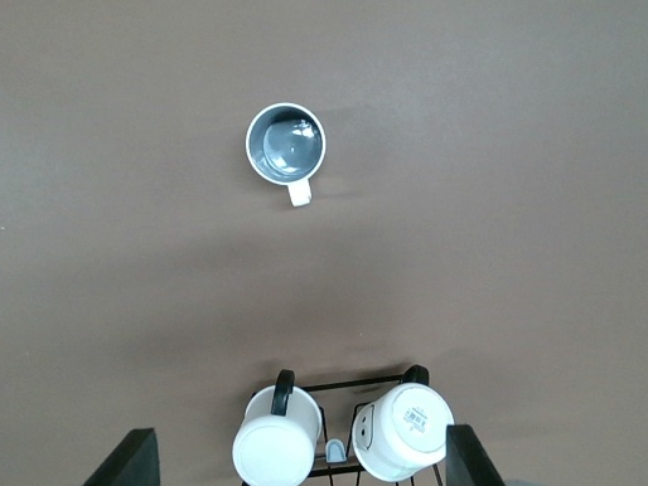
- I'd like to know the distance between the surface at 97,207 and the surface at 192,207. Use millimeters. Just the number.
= 120
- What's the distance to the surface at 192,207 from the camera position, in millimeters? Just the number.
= 611
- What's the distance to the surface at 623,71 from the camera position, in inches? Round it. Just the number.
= 22
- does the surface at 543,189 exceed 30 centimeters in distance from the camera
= Yes.
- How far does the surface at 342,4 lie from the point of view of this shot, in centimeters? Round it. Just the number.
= 56
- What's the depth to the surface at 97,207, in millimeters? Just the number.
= 616
